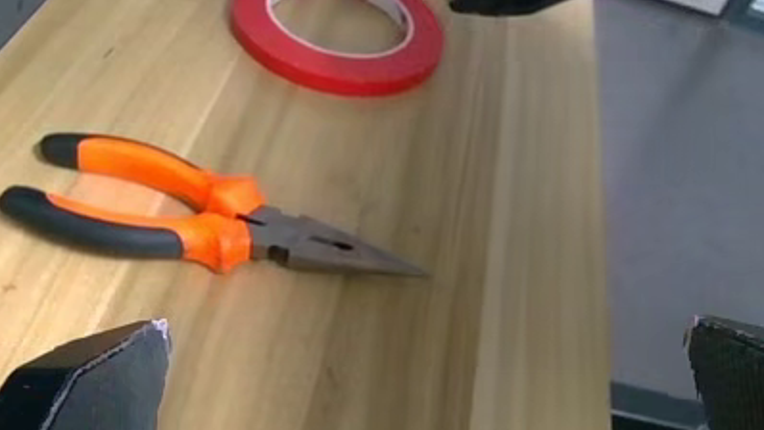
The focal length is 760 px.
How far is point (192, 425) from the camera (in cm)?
25.7
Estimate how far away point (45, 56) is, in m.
0.36
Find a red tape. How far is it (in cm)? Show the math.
Position in the image: (396, 70)
Endpoints: (233, 1), (442, 53)
Apparent size = √((442 - 233)² + (53 - 1)²) = 215 px
Physical size ≈ 11.5 cm
Distance from the camera = focal length · physical size / apparent size = 760 · 11.5 / 215 = 40.7 cm
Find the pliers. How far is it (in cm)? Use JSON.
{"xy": [235, 229], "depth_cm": 29.0}
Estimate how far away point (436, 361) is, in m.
0.29
